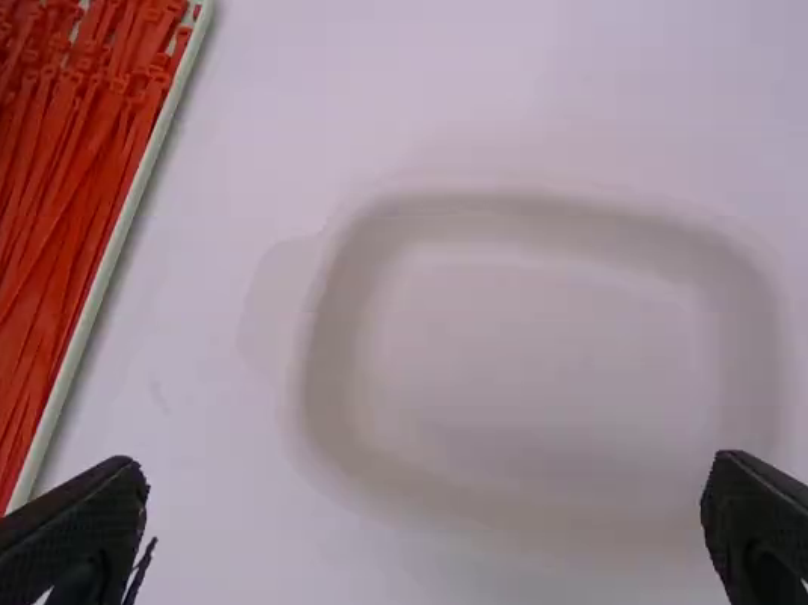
**Question:** Checking alignment with the white dish at pixel (544, 211): does the arm go left or right?
**Answer:** Right.

**Question:** How much farther forward along the approach axis is the white dish at pixel (544, 211) than the fingertips?
**Answer:** About 6.7 inches.

